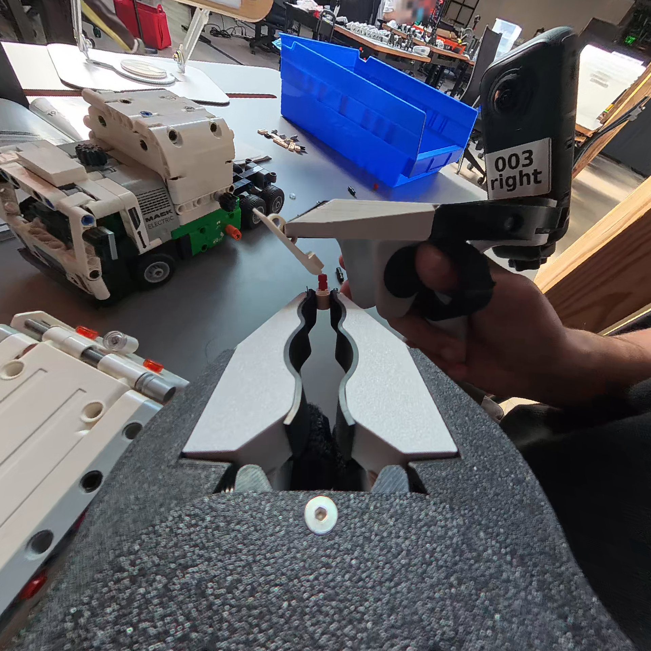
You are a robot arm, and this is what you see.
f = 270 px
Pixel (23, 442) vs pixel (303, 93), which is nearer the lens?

Pixel (23, 442)

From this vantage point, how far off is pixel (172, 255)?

Approximately 205 mm

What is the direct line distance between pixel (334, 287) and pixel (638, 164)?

Approximately 7371 mm

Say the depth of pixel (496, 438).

Approximately 67 mm

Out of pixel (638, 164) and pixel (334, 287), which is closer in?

Pixel (334, 287)

